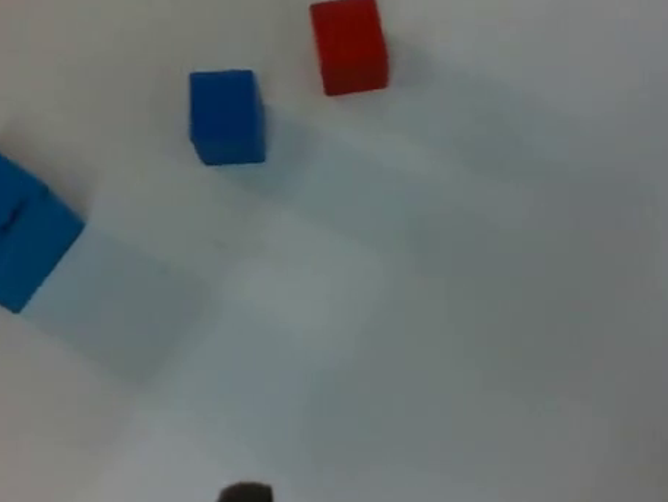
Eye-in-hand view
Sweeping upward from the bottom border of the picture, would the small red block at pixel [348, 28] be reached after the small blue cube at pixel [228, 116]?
yes
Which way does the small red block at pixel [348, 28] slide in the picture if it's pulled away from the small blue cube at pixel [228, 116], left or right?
right
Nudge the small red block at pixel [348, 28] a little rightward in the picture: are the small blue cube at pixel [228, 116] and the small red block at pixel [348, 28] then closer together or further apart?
further apart
